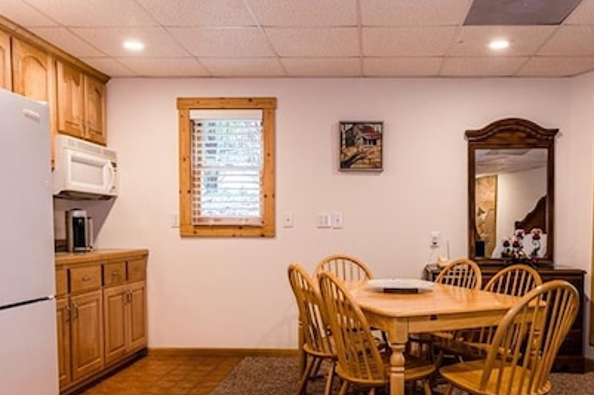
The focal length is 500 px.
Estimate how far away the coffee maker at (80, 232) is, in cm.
400.8
